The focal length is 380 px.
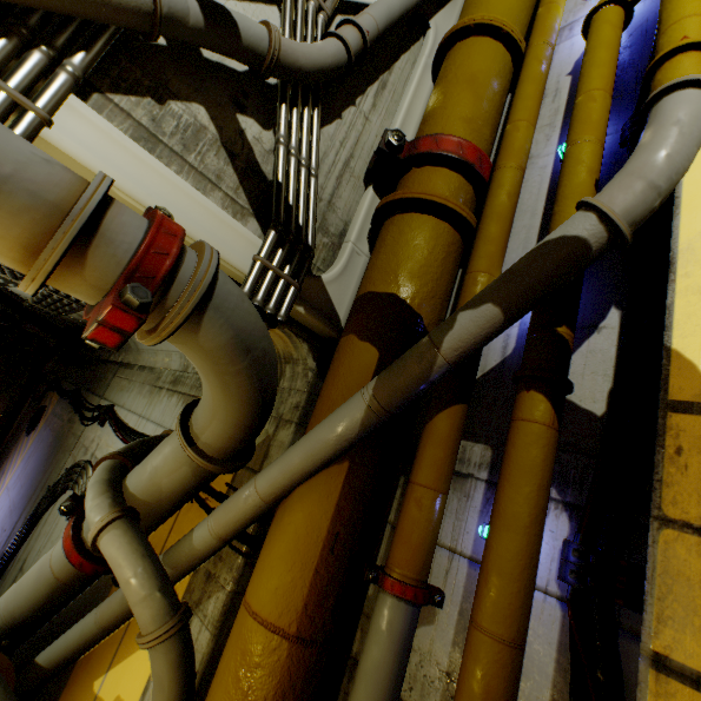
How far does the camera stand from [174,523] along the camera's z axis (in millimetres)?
3737

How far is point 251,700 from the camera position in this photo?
6.76ft

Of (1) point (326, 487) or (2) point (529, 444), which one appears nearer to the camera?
(2) point (529, 444)

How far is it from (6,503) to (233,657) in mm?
9608

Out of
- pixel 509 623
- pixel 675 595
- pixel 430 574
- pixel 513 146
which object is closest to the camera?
pixel 675 595

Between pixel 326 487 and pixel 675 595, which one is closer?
pixel 675 595

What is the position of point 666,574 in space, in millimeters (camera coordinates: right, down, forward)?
(1167, 825, 1378)

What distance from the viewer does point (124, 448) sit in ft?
11.5

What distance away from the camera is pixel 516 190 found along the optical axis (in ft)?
9.41

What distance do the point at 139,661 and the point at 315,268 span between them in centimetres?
353

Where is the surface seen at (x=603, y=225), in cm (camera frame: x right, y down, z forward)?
(119, -59, 172)

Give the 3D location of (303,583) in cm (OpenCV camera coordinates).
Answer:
(-27, 134, 221)

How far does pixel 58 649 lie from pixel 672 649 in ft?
14.4

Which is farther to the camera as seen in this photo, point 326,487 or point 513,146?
point 513,146

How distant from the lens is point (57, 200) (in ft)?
5.07

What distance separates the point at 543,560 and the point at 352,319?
1900 mm

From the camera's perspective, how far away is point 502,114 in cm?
389

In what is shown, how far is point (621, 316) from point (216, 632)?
350 centimetres

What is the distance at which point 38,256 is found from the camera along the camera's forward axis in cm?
158

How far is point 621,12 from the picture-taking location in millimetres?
2920

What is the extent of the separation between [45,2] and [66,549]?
3648 millimetres

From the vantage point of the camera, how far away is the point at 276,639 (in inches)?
84.1

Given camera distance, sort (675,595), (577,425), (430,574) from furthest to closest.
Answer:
(430,574) > (577,425) > (675,595)
